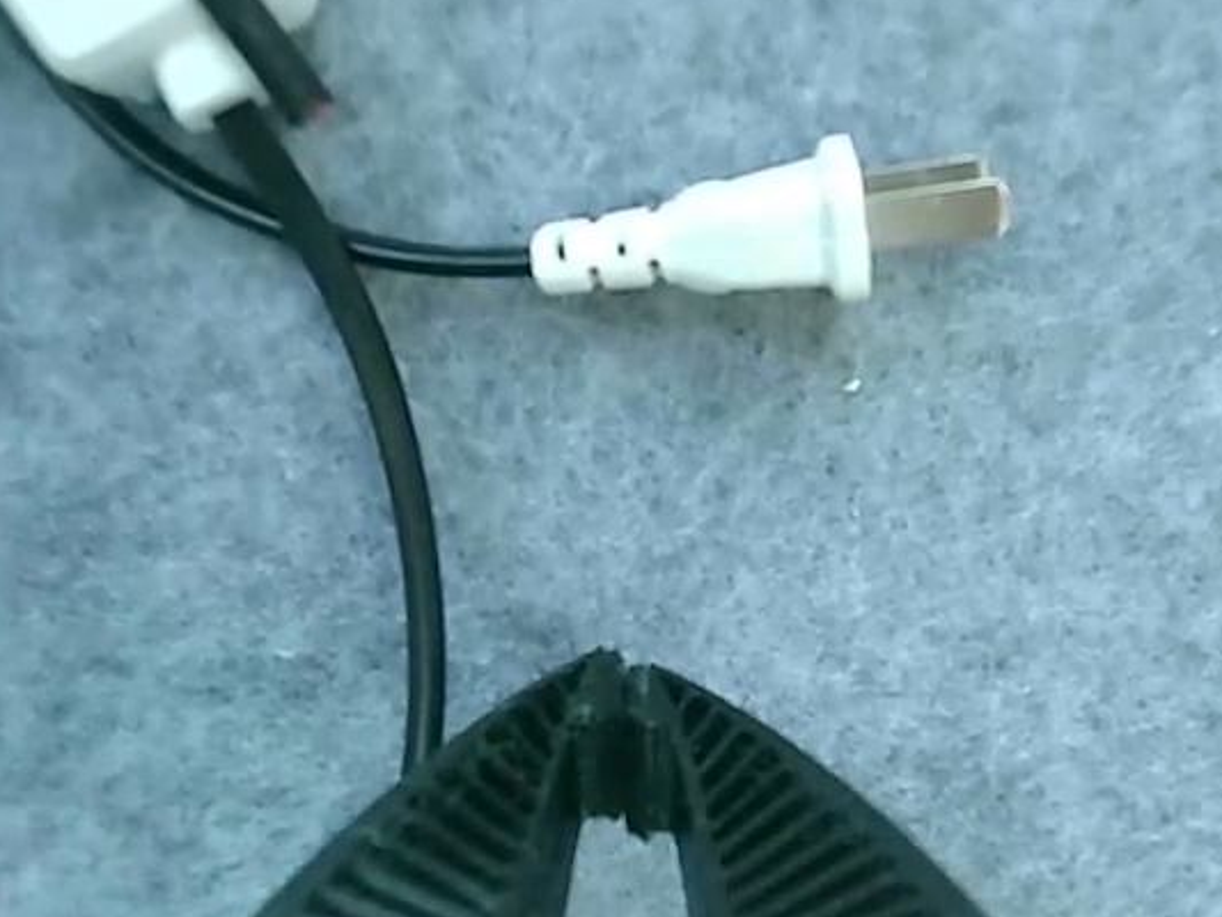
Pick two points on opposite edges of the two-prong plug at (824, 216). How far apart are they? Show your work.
Physical span ≈ 4.6 cm
Endpoints: (616, 212), (1008, 221)
Apparent span = √((1008 − 616)² + (221 − 212)²) = 392 px
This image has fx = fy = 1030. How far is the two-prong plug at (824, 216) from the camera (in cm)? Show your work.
Depth = focal length × physical span / apparent span = 1030 × 4.6 / 392 = 12.1 cm
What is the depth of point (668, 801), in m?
0.109
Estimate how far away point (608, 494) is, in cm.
14.0
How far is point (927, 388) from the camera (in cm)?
13.9
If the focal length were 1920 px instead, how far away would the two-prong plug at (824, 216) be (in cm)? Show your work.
Depth = focal length × physical span / apparent span = 1920 × 4.6 / 392 = 22.5 cm
